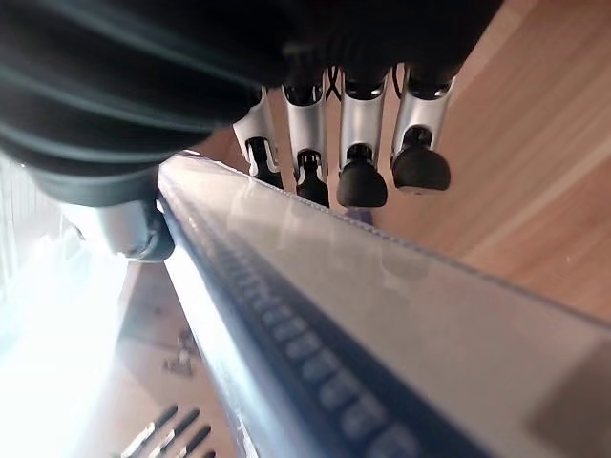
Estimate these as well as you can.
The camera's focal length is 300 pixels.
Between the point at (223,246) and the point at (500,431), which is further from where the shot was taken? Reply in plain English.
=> Between the point at (223,246) and the point at (500,431), the one that lies farther from the camera is the point at (223,246).
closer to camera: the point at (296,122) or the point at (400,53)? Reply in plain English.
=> Of the two, the point at (296,122) and the point at (400,53), the one nearest the camera is the point at (400,53).
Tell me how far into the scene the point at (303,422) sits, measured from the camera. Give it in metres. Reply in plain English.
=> The distance between the camera and the point at (303,422) comes out to 0.049 metres.
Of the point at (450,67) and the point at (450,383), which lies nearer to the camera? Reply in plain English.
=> Between the point at (450,67) and the point at (450,383), the lens is nearest to the point at (450,383).
